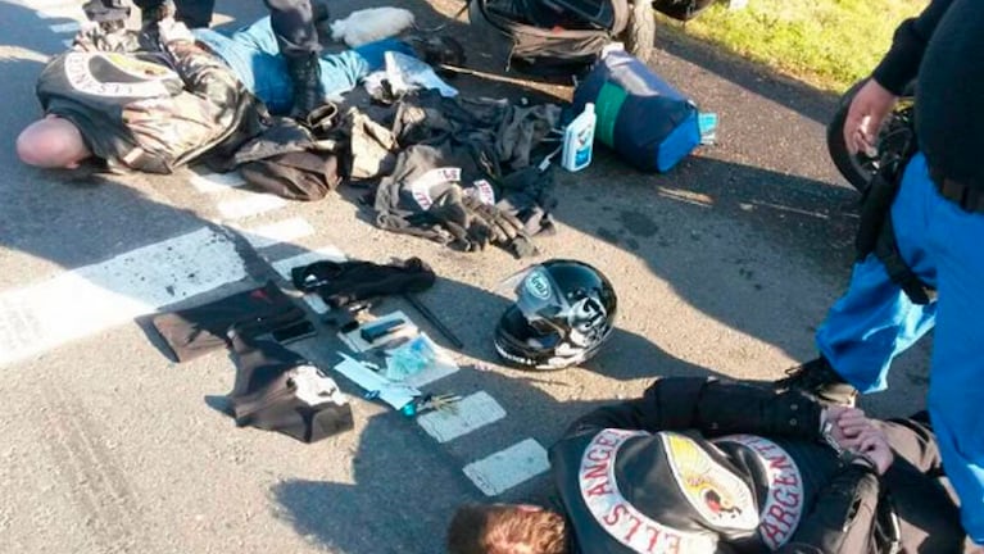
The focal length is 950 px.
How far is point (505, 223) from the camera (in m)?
4.359
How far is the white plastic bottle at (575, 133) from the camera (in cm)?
491.4
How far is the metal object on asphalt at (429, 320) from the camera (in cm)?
387.7
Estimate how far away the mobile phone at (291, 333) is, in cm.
370.3
